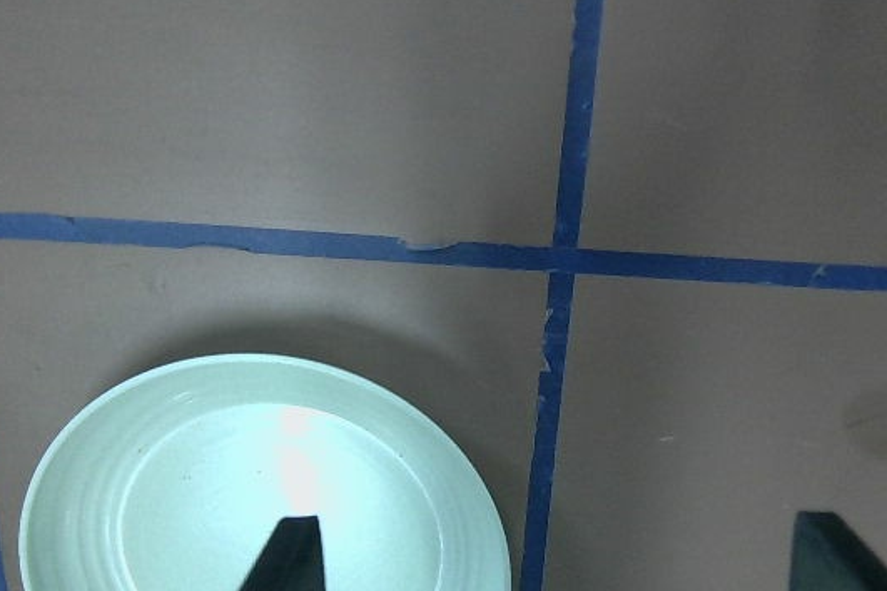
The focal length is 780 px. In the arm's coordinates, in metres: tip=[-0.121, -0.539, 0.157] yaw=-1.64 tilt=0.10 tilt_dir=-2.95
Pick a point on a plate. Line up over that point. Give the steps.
Plate: at (161, 491)
Going straight down, the gripper lands at: (526, 329)
Error right in the image ≈ -0.151 m
Error up in the image ≈ -0.065 m
Image right, in the arm's axes = (cos(yaw), sin(yaw)) = (cos(-1.64), sin(-1.64)) = (-0.069, -0.998)
Image up, in the arm's axes = (-sin(yaw), cos(yaw)) = (0.998, -0.069)
Move = error right × image right + error up × image up = -0.151 × (-0.069, -0.998) + (-0.065) × (0.998, -0.069) = (-0.054, 0.155) m
Goal = tip + move = (-0.121, -0.539) + (-0.054, 0.155) = (-0.175, -0.384) m
Length of the move = √((-0.054)² + 0.155²) = 0.164 m
Lined up already (within 0.02 m)? 0.164 ≥ 0.02, so no
